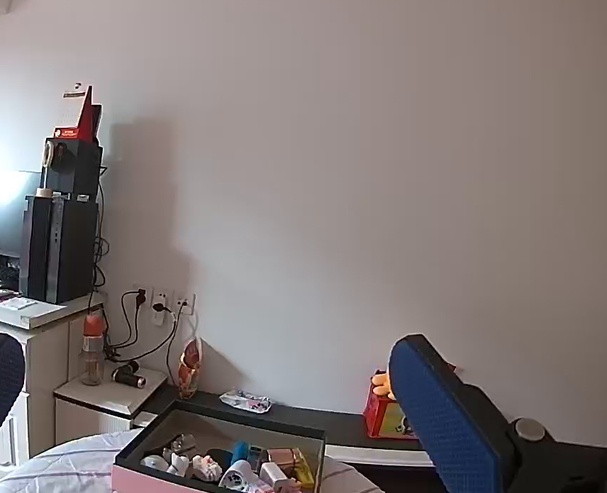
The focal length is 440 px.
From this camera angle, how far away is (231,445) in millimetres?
711

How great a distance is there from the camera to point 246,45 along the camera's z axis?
64.48 inches

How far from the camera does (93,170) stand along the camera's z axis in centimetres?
149.3

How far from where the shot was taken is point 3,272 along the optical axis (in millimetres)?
1488

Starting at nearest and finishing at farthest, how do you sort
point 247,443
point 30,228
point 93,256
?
point 247,443 < point 30,228 < point 93,256

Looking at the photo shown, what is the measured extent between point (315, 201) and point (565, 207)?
111.3 centimetres

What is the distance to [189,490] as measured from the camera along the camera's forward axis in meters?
0.50

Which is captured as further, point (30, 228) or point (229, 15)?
point (229, 15)

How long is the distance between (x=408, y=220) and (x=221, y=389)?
98.2cm

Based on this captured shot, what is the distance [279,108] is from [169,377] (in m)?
1.16

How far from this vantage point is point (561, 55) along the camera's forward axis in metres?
1.64

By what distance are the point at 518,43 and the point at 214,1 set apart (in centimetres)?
136.4

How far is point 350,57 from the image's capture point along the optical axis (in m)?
1.64

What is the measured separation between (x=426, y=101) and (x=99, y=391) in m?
1.65

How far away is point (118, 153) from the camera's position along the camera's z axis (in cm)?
164.6

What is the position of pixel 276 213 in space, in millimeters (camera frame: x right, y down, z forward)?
(-103, -126, 1655)

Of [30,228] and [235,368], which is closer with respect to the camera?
[30,228]

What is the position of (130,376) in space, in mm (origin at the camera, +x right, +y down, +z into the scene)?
(-608, 485, 1457)

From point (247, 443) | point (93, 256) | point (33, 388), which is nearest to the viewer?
point (247, 443)

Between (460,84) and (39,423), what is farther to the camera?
(460,84)

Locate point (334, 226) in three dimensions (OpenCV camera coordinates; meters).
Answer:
(0.118, -0.073, 1.657)

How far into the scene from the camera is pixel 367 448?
1.38 m

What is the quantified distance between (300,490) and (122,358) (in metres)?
1.27
